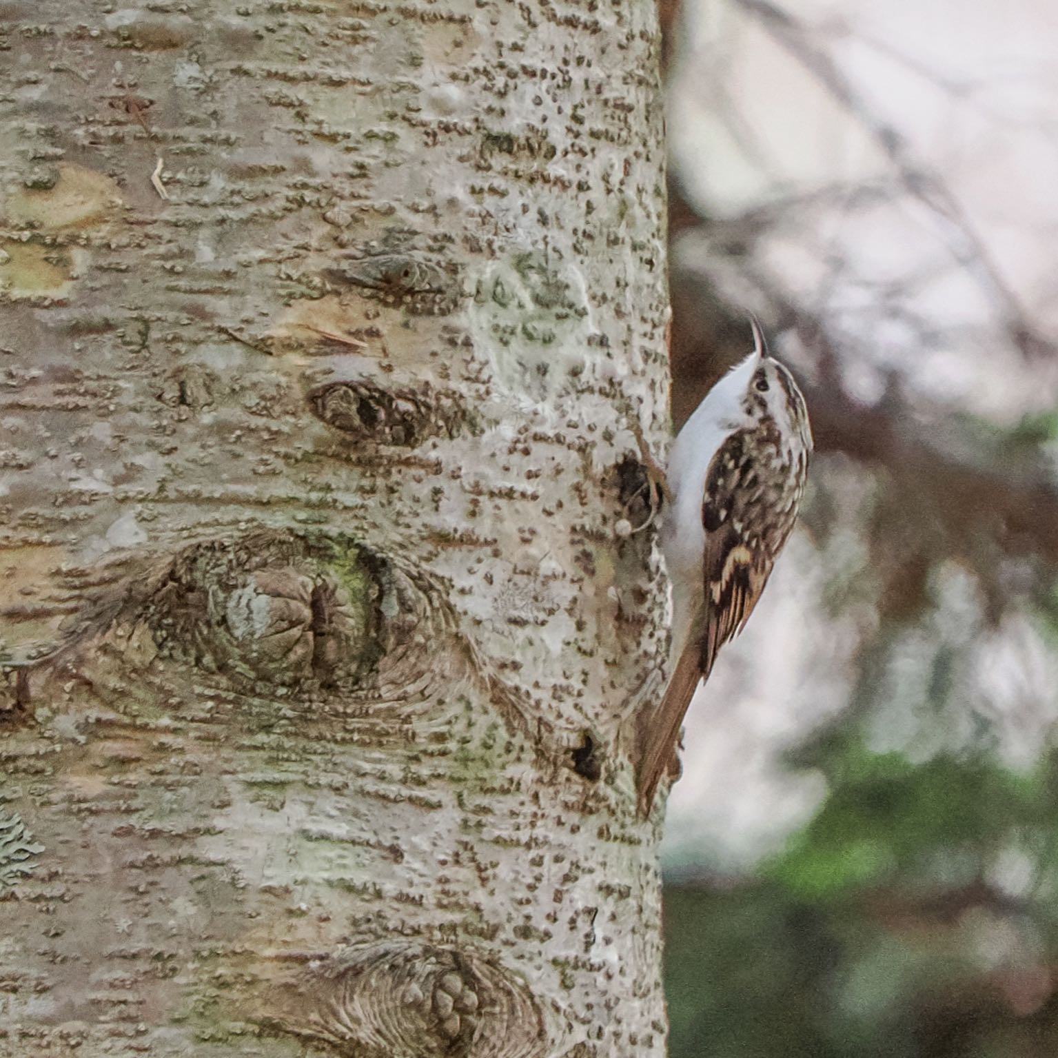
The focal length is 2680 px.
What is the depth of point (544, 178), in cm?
44.7
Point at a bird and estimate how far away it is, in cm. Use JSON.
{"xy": [721, 529], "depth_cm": 64.9}
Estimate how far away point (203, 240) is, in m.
0.422
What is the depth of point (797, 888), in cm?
69.5
